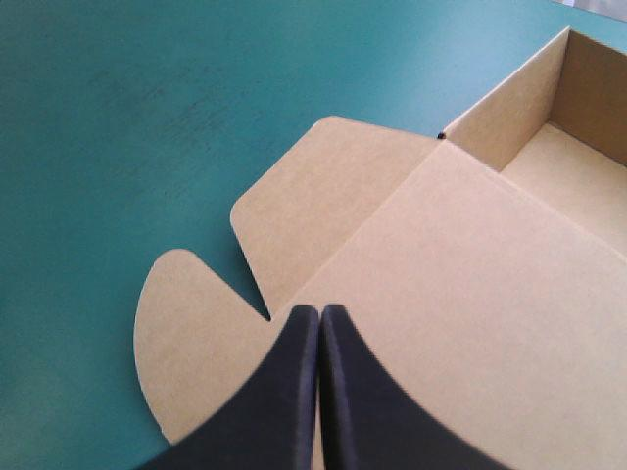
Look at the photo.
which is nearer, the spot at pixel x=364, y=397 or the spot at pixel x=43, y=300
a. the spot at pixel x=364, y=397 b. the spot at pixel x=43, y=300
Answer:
a
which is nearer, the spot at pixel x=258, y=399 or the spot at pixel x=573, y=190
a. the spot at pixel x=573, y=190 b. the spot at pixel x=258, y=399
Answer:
b
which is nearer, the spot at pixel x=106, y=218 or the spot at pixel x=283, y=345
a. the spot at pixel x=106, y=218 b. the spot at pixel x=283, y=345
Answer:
b
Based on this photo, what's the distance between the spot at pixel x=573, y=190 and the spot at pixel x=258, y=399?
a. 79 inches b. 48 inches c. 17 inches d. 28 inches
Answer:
c
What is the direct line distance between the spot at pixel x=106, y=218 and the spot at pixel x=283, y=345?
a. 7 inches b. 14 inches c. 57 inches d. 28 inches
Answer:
b
